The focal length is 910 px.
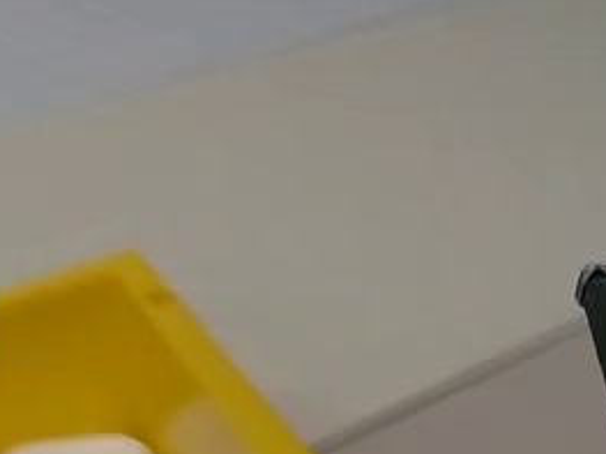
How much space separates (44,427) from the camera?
27.9 cm

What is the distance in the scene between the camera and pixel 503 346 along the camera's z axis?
353mm

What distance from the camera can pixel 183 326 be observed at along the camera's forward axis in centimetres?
24.0

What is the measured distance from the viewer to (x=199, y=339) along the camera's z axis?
234 millimetres

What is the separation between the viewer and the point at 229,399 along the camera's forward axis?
213mm

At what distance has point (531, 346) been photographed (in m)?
0.353

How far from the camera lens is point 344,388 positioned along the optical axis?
0.333 m
